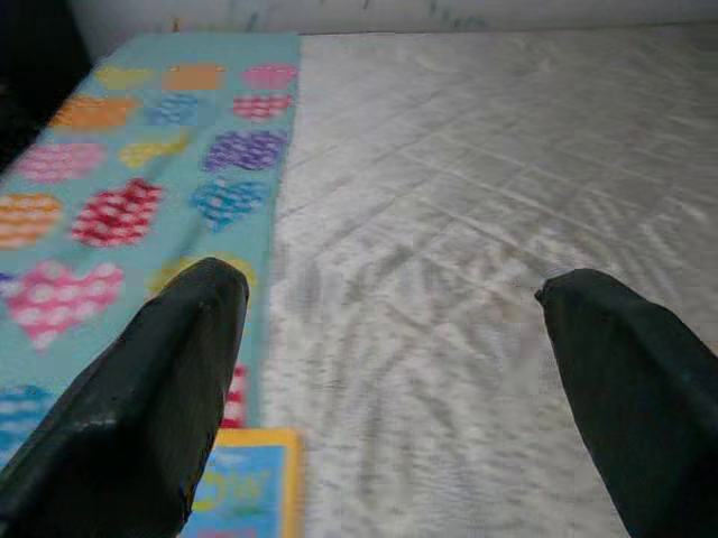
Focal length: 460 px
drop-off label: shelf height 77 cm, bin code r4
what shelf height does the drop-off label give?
77 cm

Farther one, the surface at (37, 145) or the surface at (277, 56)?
the surface at (277, 56)

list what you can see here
heart-print cloth, pale quilted fabric, yellow-edged book-like item, two dark gripper fingers

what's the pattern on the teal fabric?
it's covered in colorful hearts, some with dots or checks.

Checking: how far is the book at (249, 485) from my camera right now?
~15.1 inches

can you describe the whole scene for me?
two dark gripper fingers reach in from the bottom corners over a pale, wrinkled quilted surface. a teal cloth with colorful hearts runs along the left side, and a blue and yellow book-like item is partly visible at the bottom. the picture is a bit blurry.

